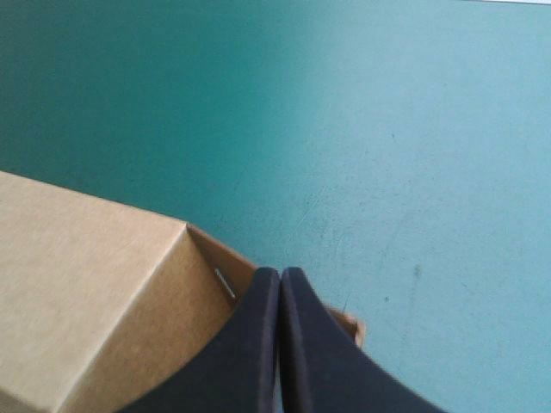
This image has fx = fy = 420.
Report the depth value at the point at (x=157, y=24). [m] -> 0.591 m
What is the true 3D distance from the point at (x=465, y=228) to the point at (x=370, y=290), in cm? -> 10.6 cm
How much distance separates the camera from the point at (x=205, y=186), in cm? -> 45.9 cm
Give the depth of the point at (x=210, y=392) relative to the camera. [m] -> 0.064 m
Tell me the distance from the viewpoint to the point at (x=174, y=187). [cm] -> 46.4 cm
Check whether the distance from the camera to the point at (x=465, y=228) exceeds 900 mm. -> No
